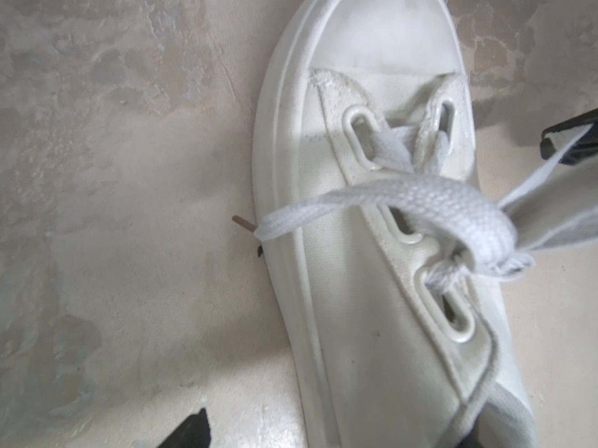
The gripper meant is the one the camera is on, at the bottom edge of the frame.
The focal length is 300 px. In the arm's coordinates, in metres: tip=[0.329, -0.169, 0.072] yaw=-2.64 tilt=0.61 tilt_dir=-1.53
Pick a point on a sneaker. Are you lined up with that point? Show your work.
Sneaker: at (391, 250)
Going straight down, the gripper lands at: (283, 380)
Gap right in the picture ≈ 0.020 m
Gap up in the picture ≈ 0.054 m
Picture right, in the arm's axes = (cos(yaw), sin(yaw)) = (cos(-2.64), sin(-2.64)) = (-0.877, -0.481)
Picture up, in the arm's axes = (-sin(yaw), cos(yaw)) = (0.481, -0.877)
Move = gap right × picture right + gap up × picture up = 0.020 × (-0.877, -0.481) + 0.054 × (0.481, -0.877) = (0.008, -0.057) m
New position = tip + move = (0.329, -0.169) + (0.008, -0.057) = (0.337, -0.226) m
Length of the move = √(0.008² + (-0.057)²) = 0.058 m
Lined up (within 0.02 m)? 0.058 ≥ 0.02, so no
